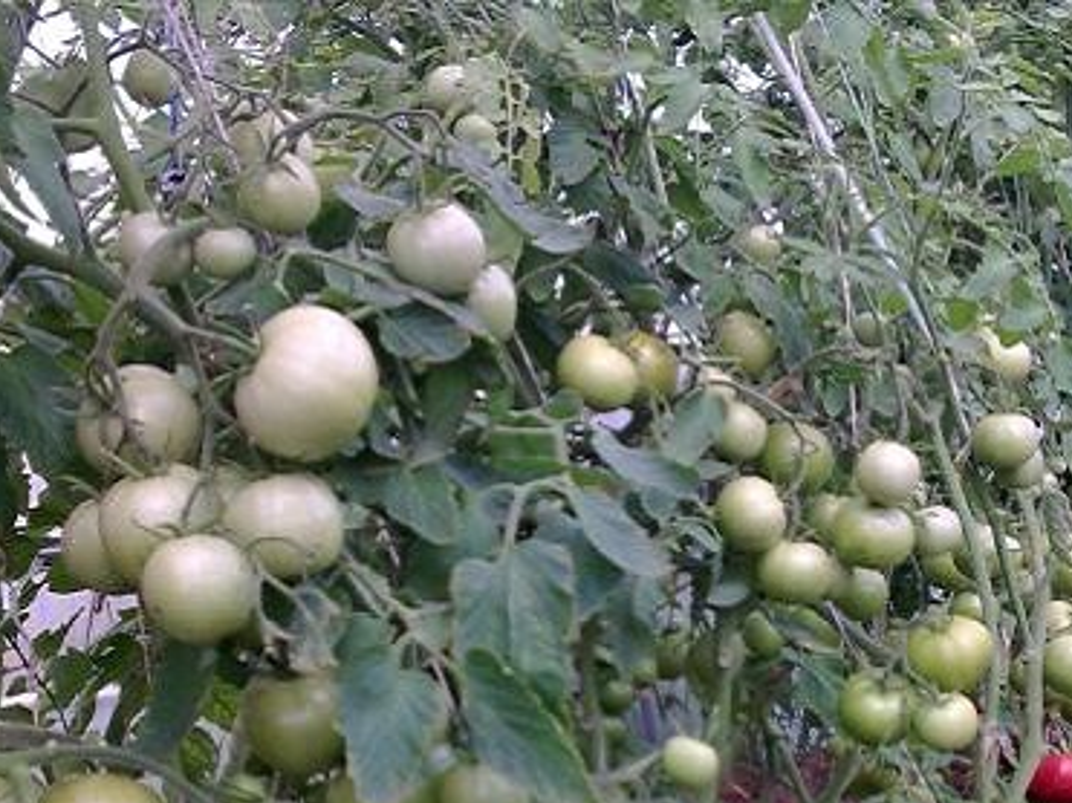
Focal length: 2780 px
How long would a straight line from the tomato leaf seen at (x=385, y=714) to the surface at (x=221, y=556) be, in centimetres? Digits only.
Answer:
9.9
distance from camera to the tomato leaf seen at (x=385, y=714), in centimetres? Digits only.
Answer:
110.2
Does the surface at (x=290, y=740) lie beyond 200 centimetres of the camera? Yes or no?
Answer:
no
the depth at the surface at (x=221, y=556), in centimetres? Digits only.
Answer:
113.5
